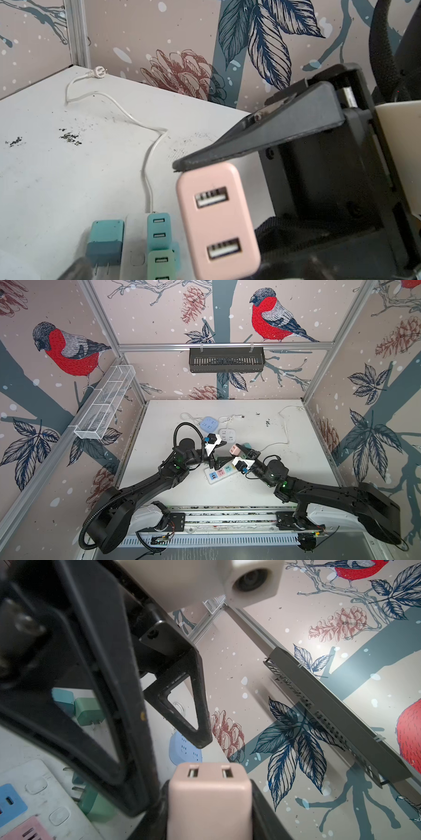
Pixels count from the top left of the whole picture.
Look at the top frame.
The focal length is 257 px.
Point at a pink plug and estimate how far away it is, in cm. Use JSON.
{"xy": [218, 227], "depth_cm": 9.5}
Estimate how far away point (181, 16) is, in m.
0.661
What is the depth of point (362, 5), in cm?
53.9
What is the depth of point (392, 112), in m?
0.121
